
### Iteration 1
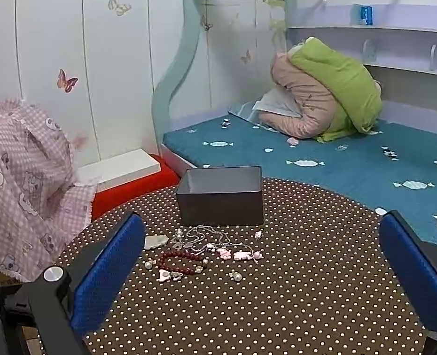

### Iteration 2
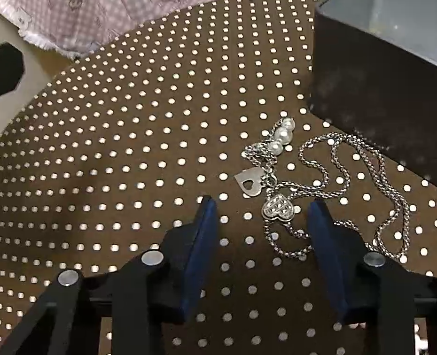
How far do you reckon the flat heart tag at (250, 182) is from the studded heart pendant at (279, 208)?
0.02 m
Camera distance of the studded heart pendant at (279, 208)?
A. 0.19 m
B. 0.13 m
B
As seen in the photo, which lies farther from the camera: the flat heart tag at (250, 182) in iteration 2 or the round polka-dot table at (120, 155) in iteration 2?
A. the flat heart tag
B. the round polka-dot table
B
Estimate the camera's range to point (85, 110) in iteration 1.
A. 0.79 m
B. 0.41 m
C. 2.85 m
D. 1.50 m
D
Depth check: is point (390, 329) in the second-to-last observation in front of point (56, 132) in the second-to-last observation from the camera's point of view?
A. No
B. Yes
B
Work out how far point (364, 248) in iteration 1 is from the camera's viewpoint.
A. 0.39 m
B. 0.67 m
A
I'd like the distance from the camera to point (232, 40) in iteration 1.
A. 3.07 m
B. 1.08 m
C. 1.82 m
C
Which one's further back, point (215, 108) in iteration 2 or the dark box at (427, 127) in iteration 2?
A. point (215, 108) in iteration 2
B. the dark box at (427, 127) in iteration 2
A
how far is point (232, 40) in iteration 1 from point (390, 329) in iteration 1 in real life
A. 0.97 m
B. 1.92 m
B
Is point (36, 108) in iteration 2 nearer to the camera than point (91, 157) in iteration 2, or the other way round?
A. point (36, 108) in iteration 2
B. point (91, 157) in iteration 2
B
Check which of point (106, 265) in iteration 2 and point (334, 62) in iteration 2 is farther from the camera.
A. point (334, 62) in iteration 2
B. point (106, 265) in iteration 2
B
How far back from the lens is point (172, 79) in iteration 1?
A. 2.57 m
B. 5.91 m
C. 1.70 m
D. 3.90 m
C
